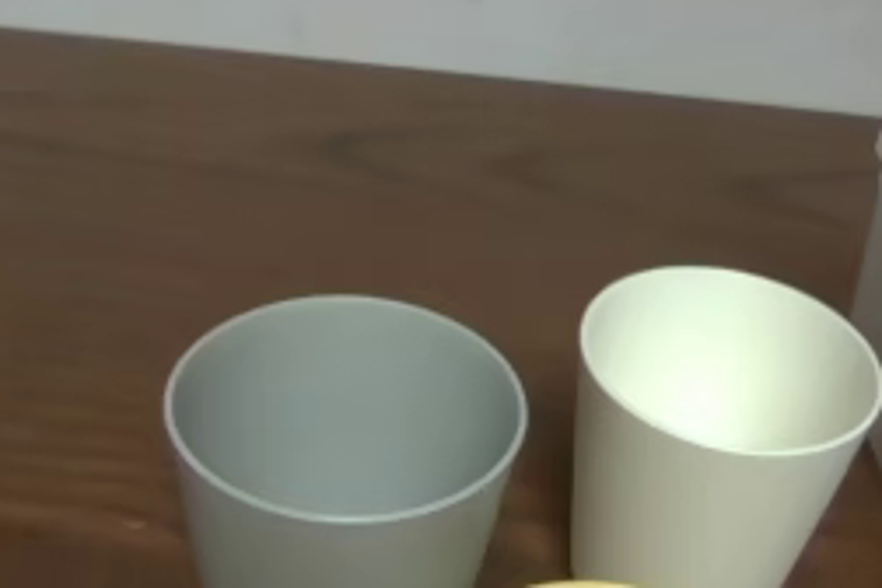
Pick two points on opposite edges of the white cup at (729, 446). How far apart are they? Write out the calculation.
Physical span ≈ 6.4 cm
Endpoints: (580, 396), (838, 484)
Apparent span = √((838 - 580)² + (484 - 396)²) = 273 px
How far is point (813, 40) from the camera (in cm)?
59.8
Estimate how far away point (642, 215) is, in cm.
50.6
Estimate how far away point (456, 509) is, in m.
0.231
